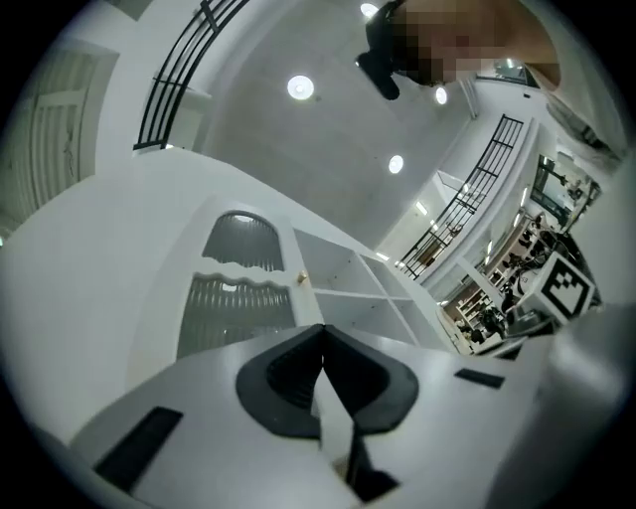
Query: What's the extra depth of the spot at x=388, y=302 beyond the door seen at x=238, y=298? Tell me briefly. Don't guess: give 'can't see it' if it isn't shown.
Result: Looks like 33cm.
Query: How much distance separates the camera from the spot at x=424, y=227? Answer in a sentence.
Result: The spot at x=424, y=227 sits about 575cm away.
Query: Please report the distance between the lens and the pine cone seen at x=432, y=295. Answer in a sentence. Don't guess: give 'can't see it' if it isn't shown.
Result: can't see it
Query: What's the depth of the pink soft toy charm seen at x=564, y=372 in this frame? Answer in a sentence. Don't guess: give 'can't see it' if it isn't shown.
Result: can't see it
